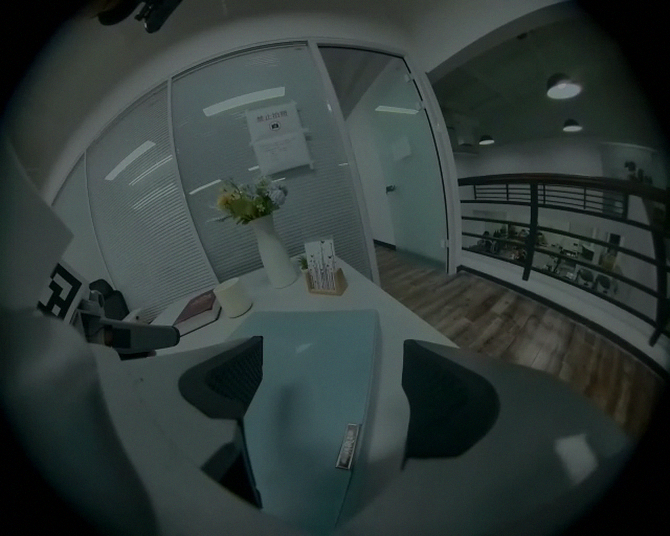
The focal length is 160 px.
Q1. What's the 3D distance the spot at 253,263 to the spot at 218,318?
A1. I'd say 24.2 inches.

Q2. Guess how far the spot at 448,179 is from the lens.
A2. It's 44.6 inches away.

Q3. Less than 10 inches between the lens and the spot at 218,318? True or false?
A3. false

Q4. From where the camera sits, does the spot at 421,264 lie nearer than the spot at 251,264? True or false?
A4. false

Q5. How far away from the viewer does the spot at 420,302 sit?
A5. About 49.4 inches.

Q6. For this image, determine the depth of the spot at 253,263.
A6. Roughly 38.3 inches.

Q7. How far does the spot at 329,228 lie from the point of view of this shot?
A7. Looks like 40.7 inches.

